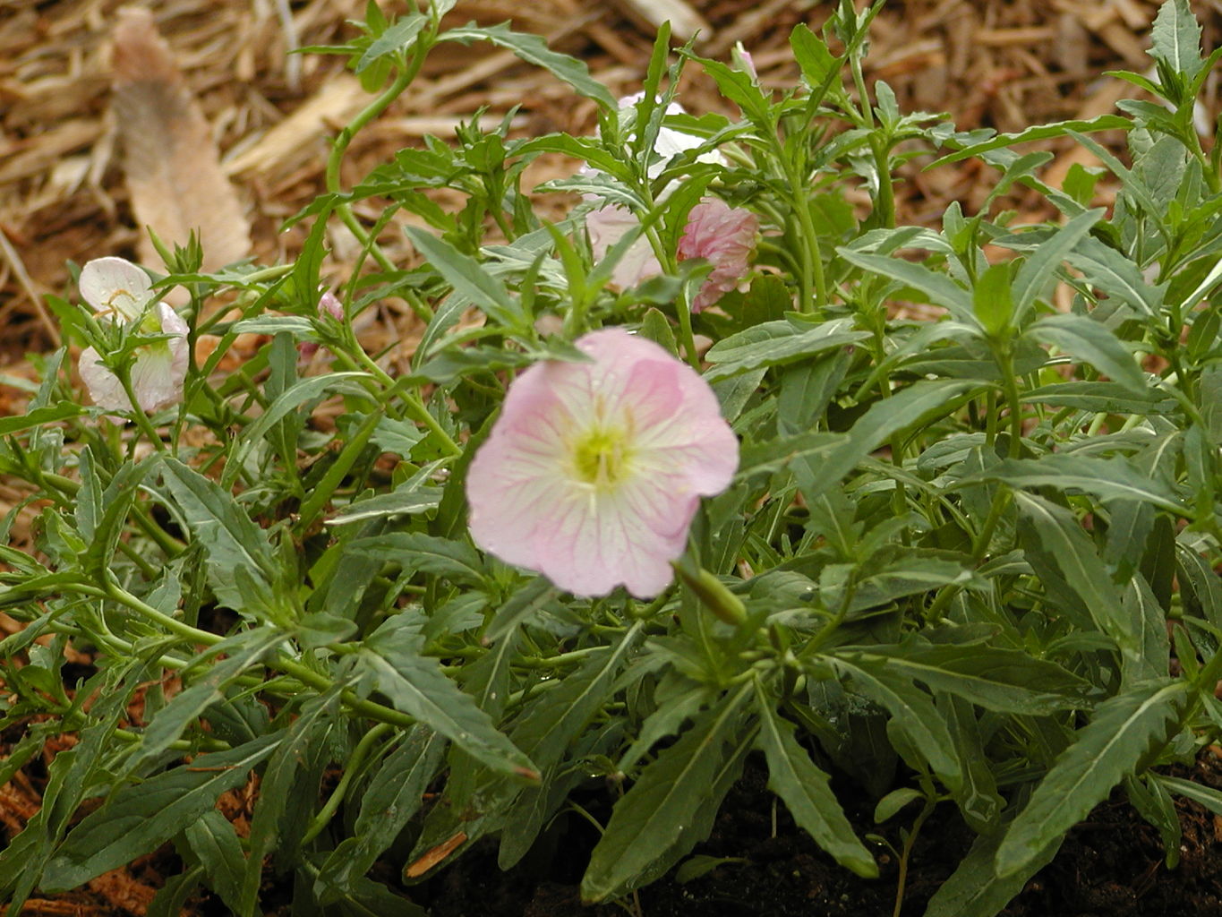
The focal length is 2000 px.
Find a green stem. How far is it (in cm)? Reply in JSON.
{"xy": [345, 782], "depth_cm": 43.4}
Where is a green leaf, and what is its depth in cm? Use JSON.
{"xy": [980, 675], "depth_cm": 38.7}
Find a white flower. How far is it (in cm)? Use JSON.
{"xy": [149, 358], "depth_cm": 48.7}
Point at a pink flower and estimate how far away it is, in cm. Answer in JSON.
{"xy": [602, 467], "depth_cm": 35.6}
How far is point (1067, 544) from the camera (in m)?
0.371
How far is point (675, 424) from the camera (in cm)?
35.1
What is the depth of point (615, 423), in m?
0.356
